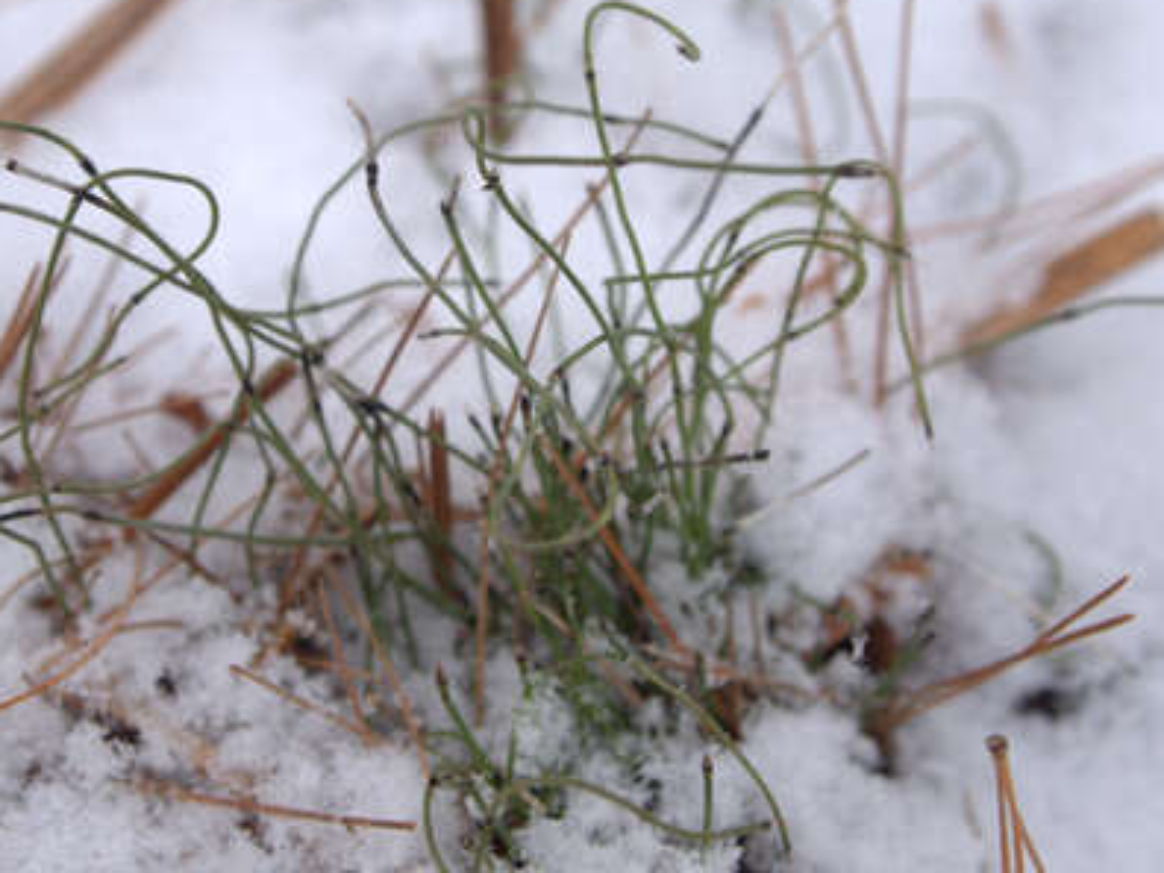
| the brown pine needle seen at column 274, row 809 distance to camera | 216 mm |
